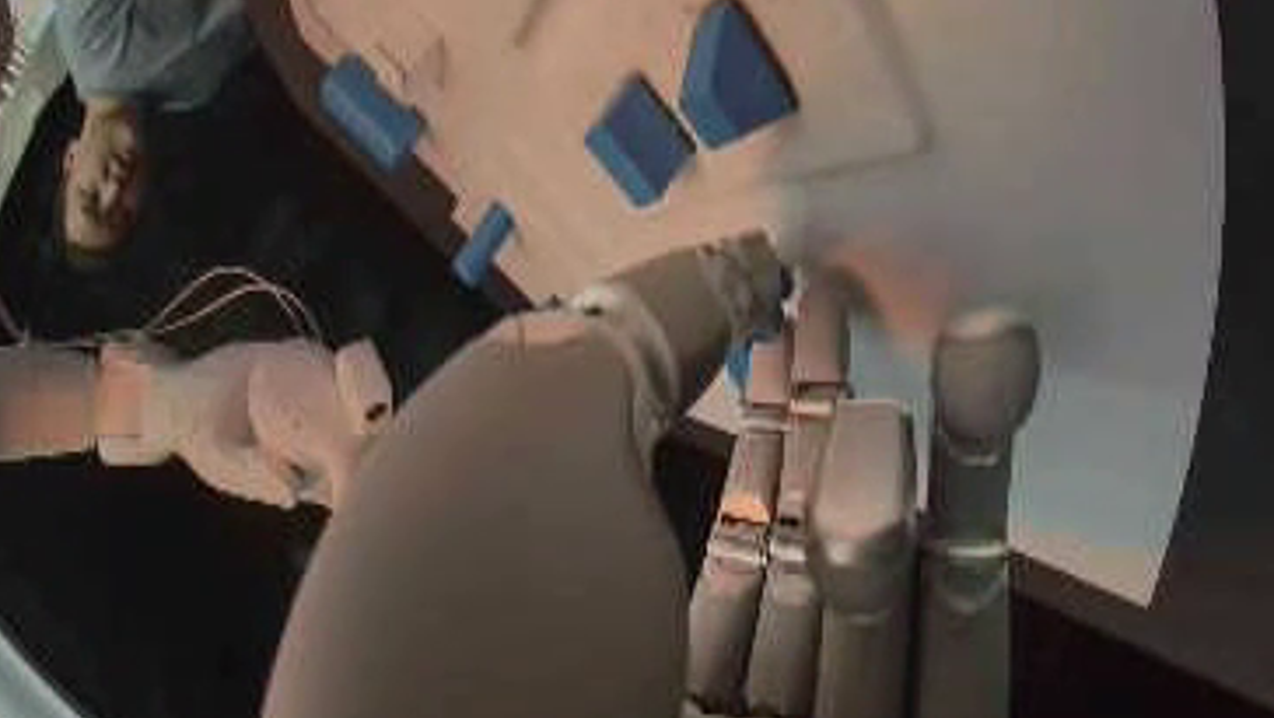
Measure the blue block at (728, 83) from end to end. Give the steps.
Actual size ≈ 1.8 cm
Endpoints: (697, 31), (755, 127)
Size in the image = √((755 − 697)² + (127 − 31)²) = 112 px
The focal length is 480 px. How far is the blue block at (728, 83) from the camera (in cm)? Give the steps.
Depth = focal length × actual size ÷ size in the image = 480 × 1.8 ÷ 112 = 7.7 cm
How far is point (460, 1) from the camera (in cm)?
11.9
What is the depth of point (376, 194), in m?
0.576
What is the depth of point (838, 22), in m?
0.062
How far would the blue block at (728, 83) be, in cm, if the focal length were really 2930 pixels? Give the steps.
Depth = focal length × actual size ÷ size in the image = 2930 × 1.8 ÷ 112 = 47.1 cm
